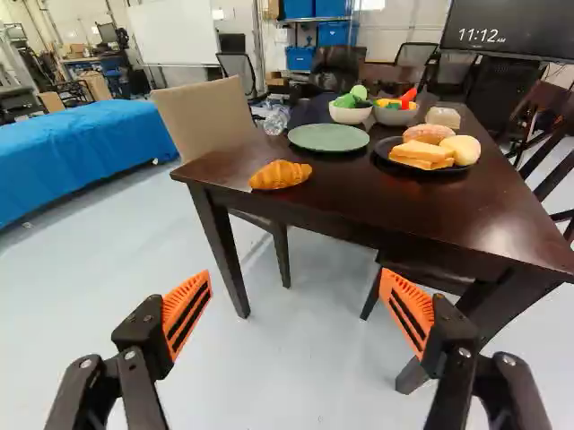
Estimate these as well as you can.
Query: Camera distance of the croissant at column 281, row 175 in millimeters?
Result: 439
Query: What distance separates the tan chair at column 202, row 117 from the camera in millimeters?
Result: 940
Query: What's the camera's distance to the green plate at column 328, row 136 in millimeters?
Result: 706
Query: Give me the depth of pixel column 344, row 30. Use millimeters.
Result: 2999
Query: At what distance from the camera does pixel column 344, row 120 appear in millimeters?
Result: 804
